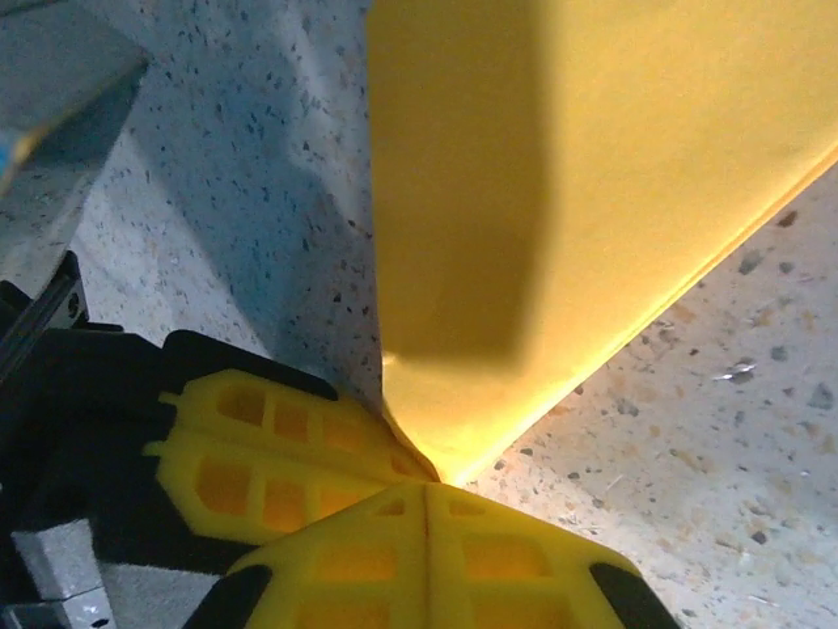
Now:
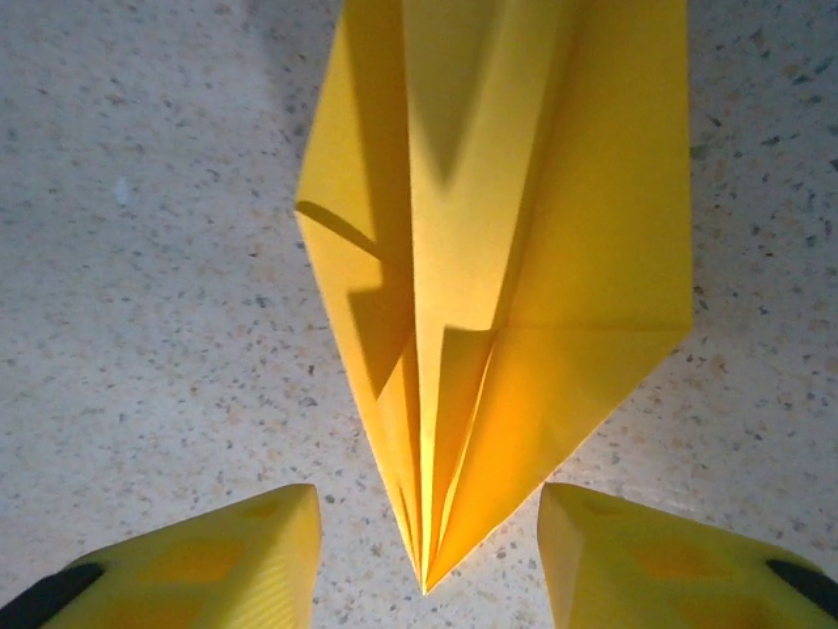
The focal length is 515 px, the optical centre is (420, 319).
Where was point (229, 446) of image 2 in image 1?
[266, 197]
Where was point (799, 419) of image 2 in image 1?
out of view
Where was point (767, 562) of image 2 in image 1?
on the gripper
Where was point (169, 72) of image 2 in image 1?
out of view
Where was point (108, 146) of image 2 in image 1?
out of view
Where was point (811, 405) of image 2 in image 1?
out of view
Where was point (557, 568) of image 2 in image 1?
on the gripper
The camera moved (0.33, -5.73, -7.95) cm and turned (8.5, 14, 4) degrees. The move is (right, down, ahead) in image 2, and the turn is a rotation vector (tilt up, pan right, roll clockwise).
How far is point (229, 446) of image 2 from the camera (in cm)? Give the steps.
In image 1: (266, 197)
Lens distortion: small
Corrected for the turn = (266, 197) rotated by (-8.5, -14, -4) degrees = (114, 283)
Disparity in y = 283 - 446 = -163 px
Pixels from centre = 283 - 319 = -36 px
Depth = (focal length × move down - pixels from centre × move ahead) / disparity = (515 × (-5.73) - (-36) × (-7.95)) / (-163) = (-2950.95 - 286.2) / (-163) = -3237.15 / (-163) = 19.9 cm
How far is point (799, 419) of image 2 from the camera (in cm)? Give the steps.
In image 1: out of view, so can't triangulate
Depth by eye ≈ 12.3 cm
